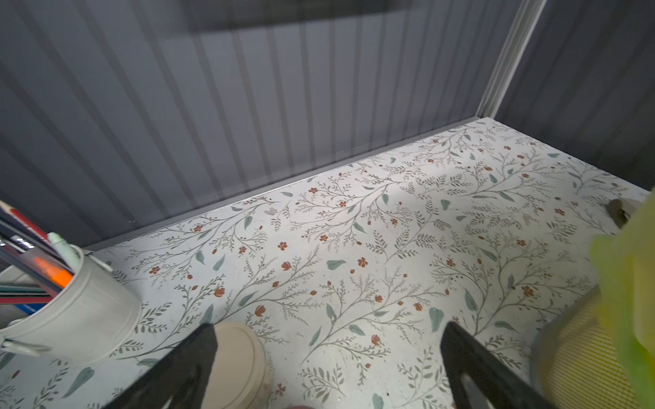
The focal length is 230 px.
From the camera's viewpoint, the closer of the spot at pixel <156, 71> and the cream-lidded jar at <237, 361> is the cream-lidded jar at <237, 361>.
The distance from the camera to the spot at pixel <295, 315> comes out to 325 mm.
Measured from the camera, the closer of the spot at pixel <562, 45> and the spot at pixel <99, 267> is the spot at pixel <99, 267>.
In this image, the depth of the spot at pixel <581, 347> is roughly 207 mm.
The 3D distance between the spot at pixel <581, 347> and the cream-lidded jar at <237, 361> comes to 321 mm.
As the crow flies, the spot at pixel <156, 71> to the spot at pixel <99, 267> is 270 mm.
In camera coordinates, the spot at pixel <428, 252> has a depth of 389 mm.
The camera sees the spot at pixel <107, 152> at a depth of 376 mm.
